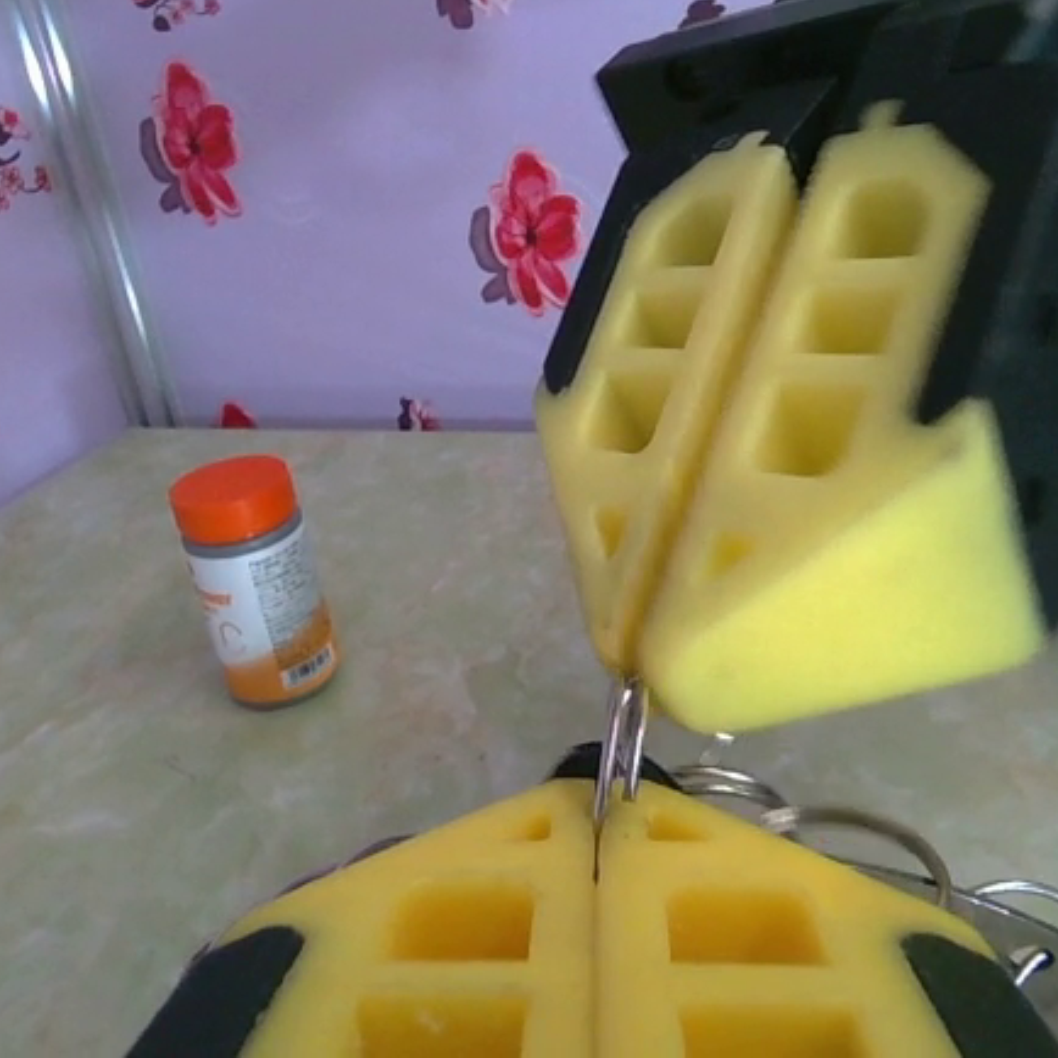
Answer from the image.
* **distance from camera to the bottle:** 0.404 meters
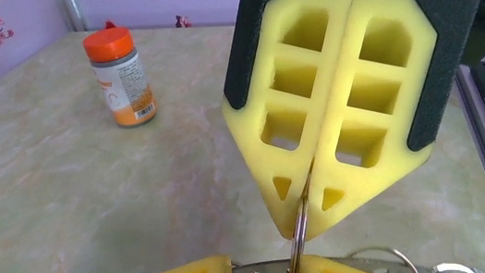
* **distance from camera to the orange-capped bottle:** 0.386 meters
